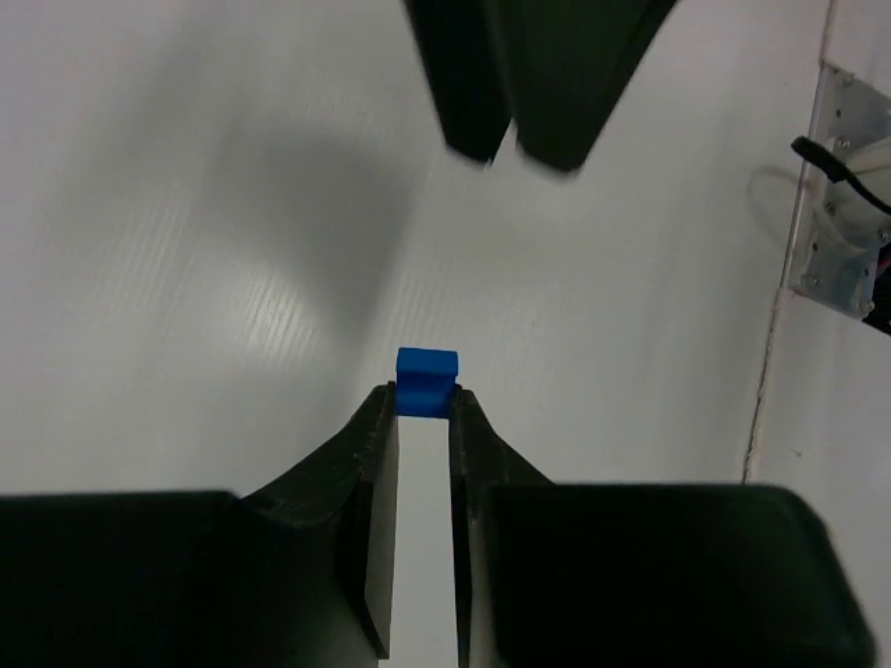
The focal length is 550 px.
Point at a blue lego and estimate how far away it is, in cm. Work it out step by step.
Location: (425, 372)
Opposite edges: (423, 417), (428, 350)
Apparent span = sqrt((428 - 423)^2 + (417 - 350)^2) = 67 px
Real span ≈ 1.7 cm
Distance = focal length * real span / apparent span = 550 * 1.7 / 67 = 14.0 cm
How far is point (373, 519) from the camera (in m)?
0.088
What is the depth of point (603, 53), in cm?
9.2
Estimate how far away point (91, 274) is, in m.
0.275
